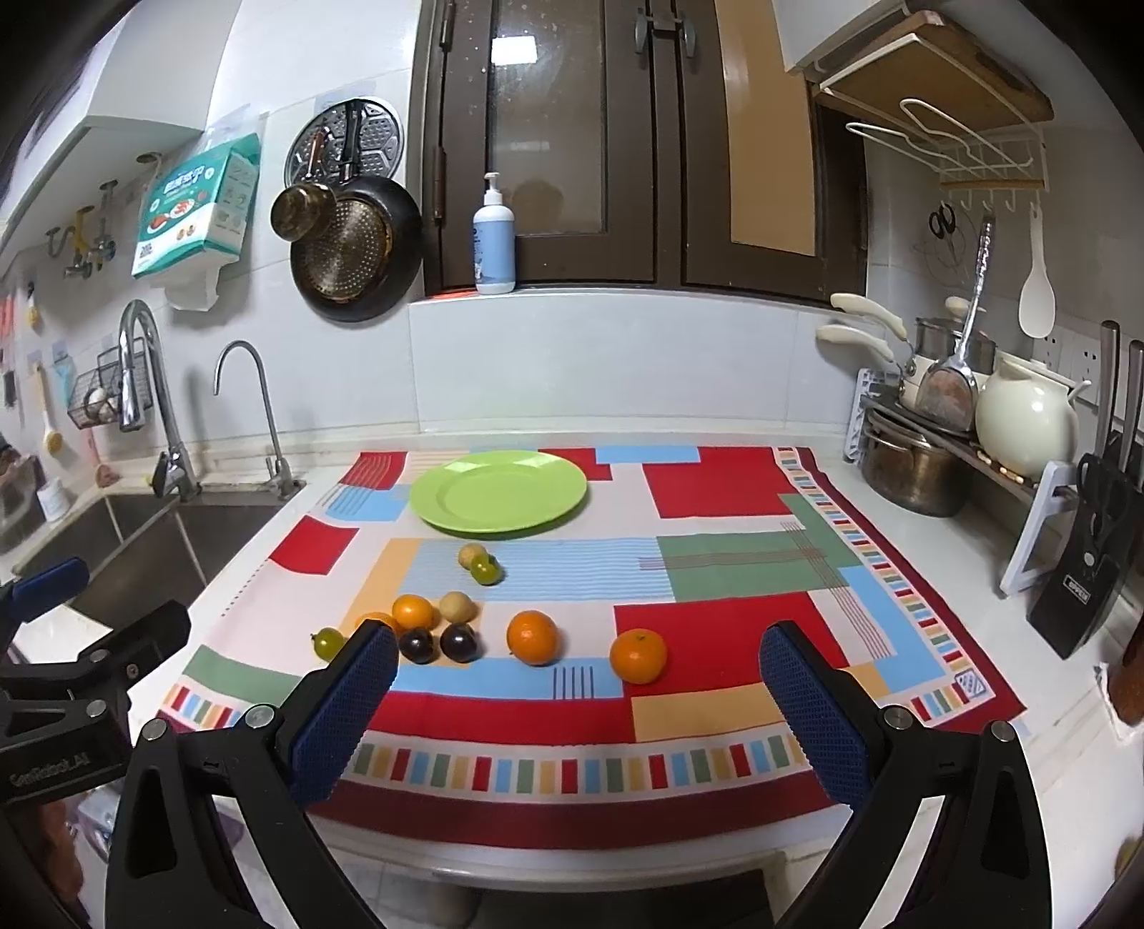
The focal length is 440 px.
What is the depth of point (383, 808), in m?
0.191
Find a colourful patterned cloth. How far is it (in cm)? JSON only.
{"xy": [701, 547], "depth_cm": 44.8}
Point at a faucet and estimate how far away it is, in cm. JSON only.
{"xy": [279, 469], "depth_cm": 56.9}
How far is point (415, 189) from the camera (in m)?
0.507
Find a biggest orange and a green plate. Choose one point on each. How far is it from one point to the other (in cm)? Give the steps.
Biggest orange: pixel (534, 637), depth ~ 29.4 cm
Green plate: pixel (486, 492), depth ~ 55.3 cm
Gap in the image plane ~ 13.3 cm
Depth gap = 55.3 - 29.4 = 25.9 cm
Straight-line distance = sqrt(gap in the image plane**2 + depth gap**2) = sqrt(13.3**2 + 25.9**2) = 29.1 cm
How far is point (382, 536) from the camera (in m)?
0.466
